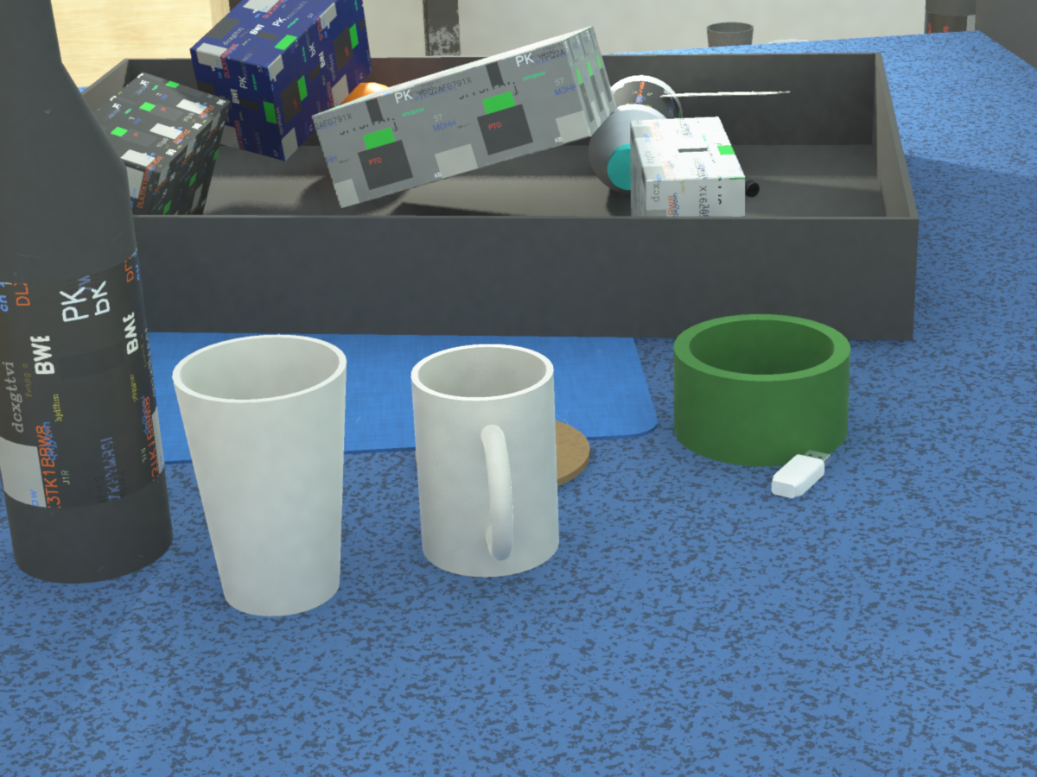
Q1. Nearer to camera: the box near (282,68), or the USB stick near (799,474)? Tell me briefly.
A1. Should be the USB stick.

Q2. Nearer to camera: the point at (412,288), or the mug near (486,458)? Tell me briefly.
A2. Should be the mug near (486,458).

Q3. Nearer to camera: the point at (667,129), or the cup near (269,465)? Tell me briefly.
A3. Should be the cup near (269,465).

Q4. Nearer to camera: the point at (318,35), or the point at (216,406)? Tell me briefly.
A4. Should be the point at (216,406).

Q5. Nearer to camera: the point at (232,50), or the point at (0,136)? Tell me briefly.
A5. Should be the point at (0,136).

Q6. How much distance separates the camera from the point at (1015,723)? Tell me briefly.
A6. Approximately 74.7cm.

